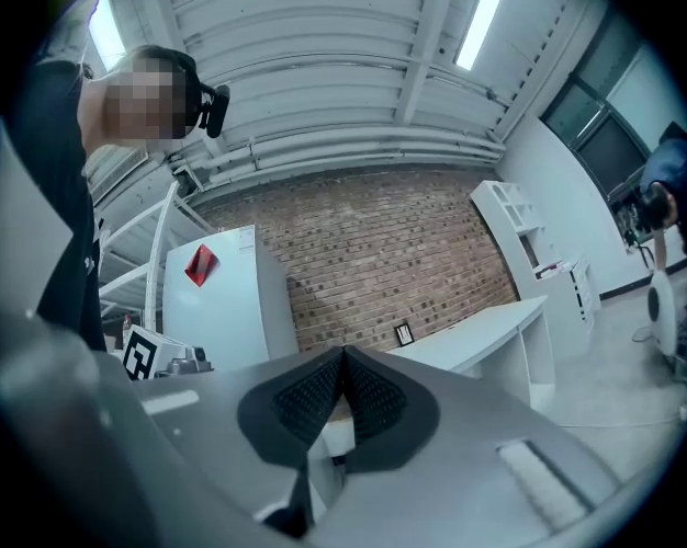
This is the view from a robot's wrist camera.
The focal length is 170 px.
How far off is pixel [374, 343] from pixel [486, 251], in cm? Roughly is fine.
Estimated: 148 cm.
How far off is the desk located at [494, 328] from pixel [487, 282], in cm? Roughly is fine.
Estimated: 85 cm.
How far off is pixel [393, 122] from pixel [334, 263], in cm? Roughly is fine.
Estimated: 180 cm.
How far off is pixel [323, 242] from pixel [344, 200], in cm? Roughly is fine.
Estimated: 50 cm.
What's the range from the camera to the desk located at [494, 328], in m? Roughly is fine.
0.69 m or so.
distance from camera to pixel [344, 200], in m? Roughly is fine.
I'd estimate 1.48 m.
